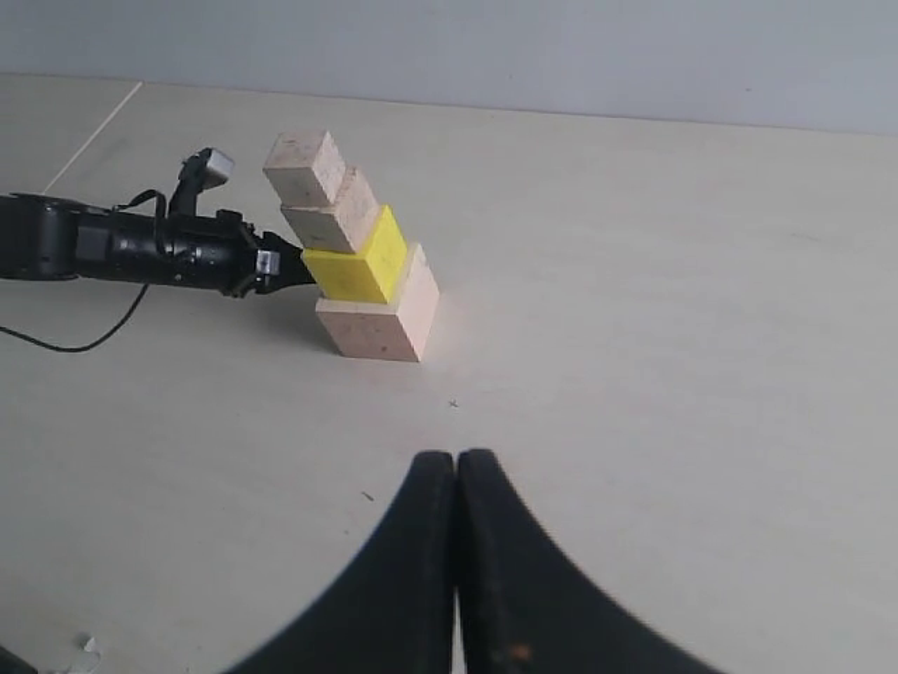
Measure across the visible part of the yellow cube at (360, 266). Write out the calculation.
Real size: about 8.0 cm
Edges: (321, 289), (404, 243)
Size in the image = sqrt((404 - 321)^2 + (289 - 243)^2) = 95 px
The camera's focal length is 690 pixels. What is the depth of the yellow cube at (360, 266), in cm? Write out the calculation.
Depth = focal length * real size / size in the image = 690 * 8.0 / 95 = 58.1 cm
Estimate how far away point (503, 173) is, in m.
0.761
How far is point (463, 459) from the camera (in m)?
0.113
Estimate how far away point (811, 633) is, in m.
0.450
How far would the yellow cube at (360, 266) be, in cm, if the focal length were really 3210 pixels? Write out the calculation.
Depth = focal length * real size / size in the image = 3210 * 8.0 / 95 = 270.3 cm
